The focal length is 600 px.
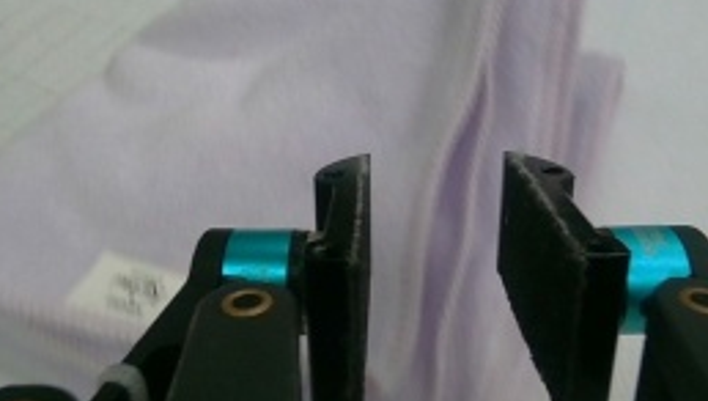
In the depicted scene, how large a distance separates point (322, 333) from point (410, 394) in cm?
9.5

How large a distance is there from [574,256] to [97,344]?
0.154 meters

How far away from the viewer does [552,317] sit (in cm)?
8.0

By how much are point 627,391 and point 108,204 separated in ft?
0.572

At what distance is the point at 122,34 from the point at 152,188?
0.109m

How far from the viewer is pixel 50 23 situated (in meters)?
0.289

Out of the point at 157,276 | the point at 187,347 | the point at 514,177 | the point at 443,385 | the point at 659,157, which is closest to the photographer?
the point at 187,347

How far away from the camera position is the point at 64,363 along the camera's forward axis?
0.598 feet

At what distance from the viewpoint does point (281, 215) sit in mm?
200

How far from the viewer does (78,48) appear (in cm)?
27.6

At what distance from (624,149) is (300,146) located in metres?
0.122

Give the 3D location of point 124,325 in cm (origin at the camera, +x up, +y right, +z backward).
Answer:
(-3.7, -6.9, -18.2)

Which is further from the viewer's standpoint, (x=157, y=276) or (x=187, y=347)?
(x=157, y=276)

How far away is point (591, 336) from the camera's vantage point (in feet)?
0.240

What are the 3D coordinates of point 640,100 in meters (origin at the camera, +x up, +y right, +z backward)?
(0.041, 0.117, -0.237)

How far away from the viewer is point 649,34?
26.2cm

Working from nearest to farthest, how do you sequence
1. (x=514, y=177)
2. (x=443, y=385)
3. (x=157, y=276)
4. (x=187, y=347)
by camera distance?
(x=187, y=347) → (x=514, y=177) → (x=443, y=385) → (x=157, y=276)

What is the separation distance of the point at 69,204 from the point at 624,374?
0.185 m

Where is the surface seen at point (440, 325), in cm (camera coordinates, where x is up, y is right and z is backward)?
(-3.5, 2.4, -16.6)

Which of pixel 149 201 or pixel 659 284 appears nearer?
pixel 659 284

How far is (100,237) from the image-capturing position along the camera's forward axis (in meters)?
0.200

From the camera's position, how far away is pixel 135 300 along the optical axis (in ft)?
0.620

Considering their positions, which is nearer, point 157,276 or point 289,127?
point 157,276
